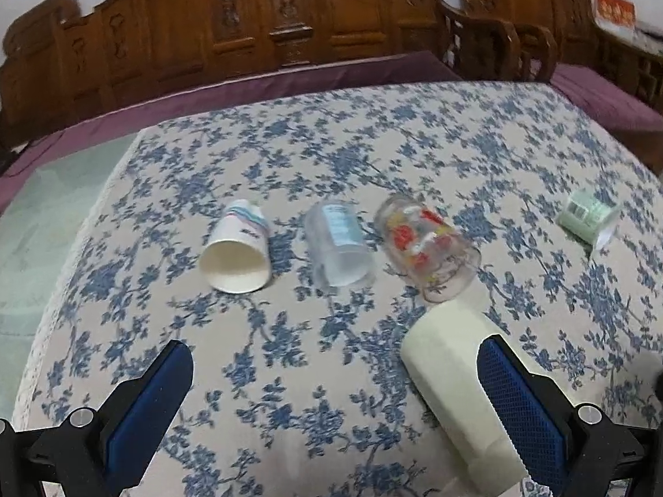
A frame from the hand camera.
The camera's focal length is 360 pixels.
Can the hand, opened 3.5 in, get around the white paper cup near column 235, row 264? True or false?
True

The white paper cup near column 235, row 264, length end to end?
3.7 in

